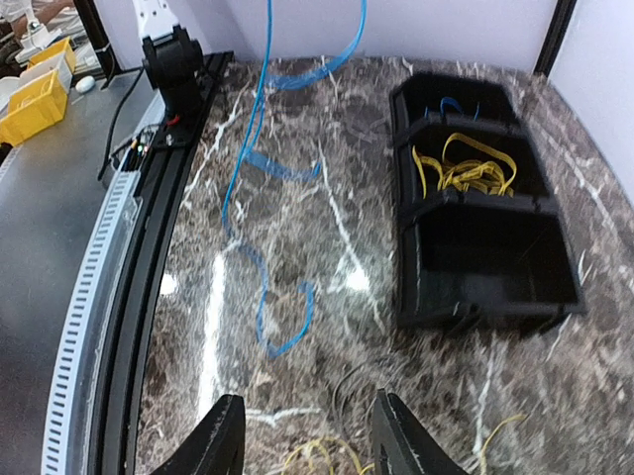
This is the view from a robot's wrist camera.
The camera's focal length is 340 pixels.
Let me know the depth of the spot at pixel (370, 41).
~61.6 cm

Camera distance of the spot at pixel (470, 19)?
~55.0 cm

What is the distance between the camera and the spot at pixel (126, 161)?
~46.9 cm

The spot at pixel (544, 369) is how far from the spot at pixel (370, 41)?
~65.3 cm

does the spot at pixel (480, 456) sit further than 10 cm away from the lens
yes

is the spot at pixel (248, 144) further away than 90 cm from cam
no

